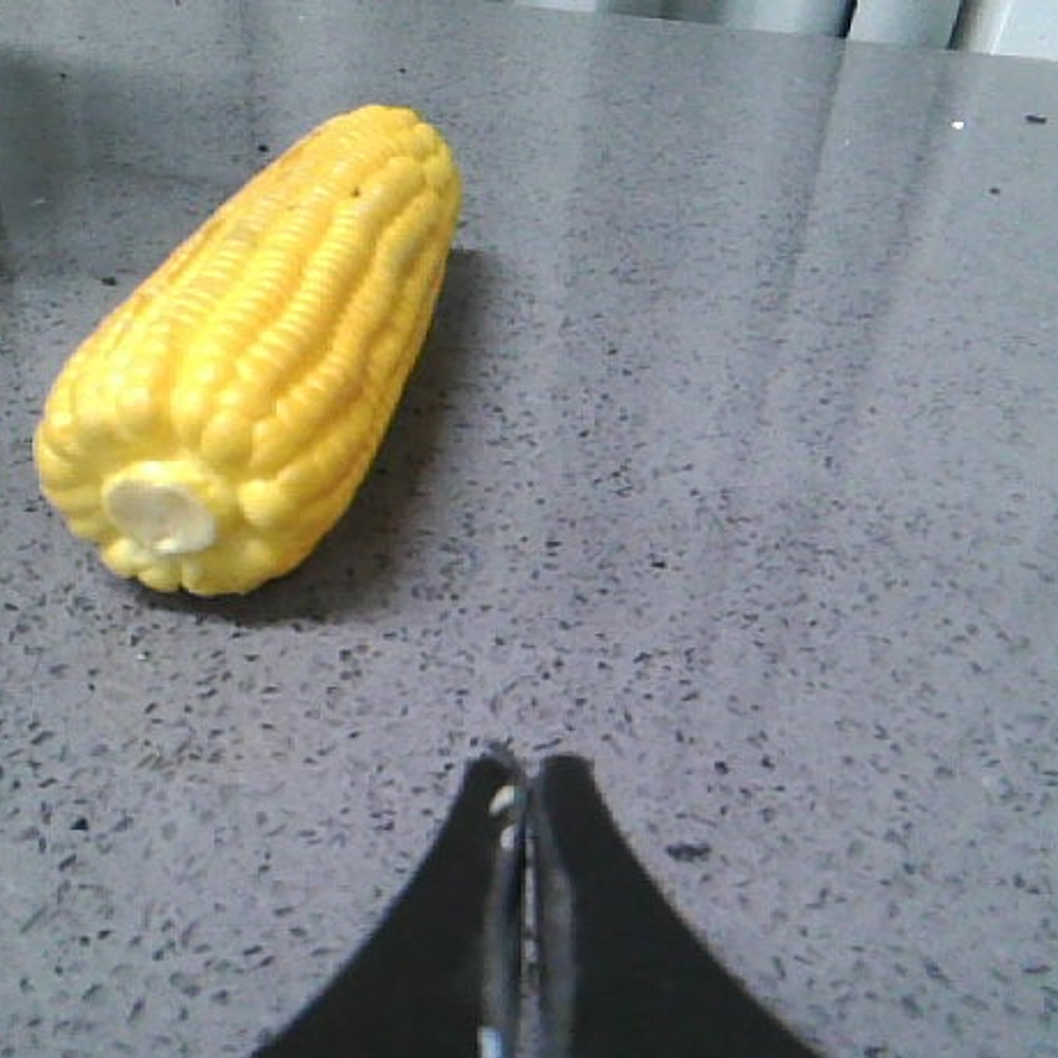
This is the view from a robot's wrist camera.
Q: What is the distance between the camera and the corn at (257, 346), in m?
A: roughly 0.180 m
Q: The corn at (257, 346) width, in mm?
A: roughly 50 mm
